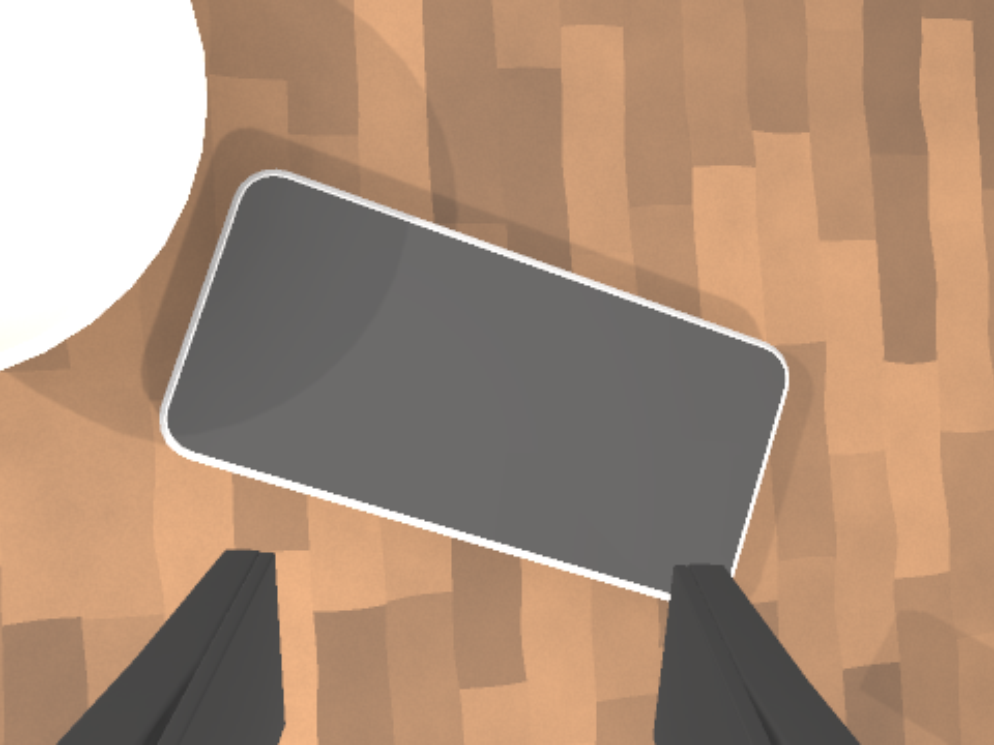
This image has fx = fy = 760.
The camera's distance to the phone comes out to 181 mm.
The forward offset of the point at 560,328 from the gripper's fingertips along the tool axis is 107 mm.
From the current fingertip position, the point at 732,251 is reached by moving 67 mm to the right, 26 mm up and 129 mm forward.
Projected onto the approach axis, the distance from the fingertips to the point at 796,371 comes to 122 mm.
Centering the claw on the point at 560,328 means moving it 20 mm to the right and 10 mm up.
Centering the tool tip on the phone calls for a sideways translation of 2 mm to the left.
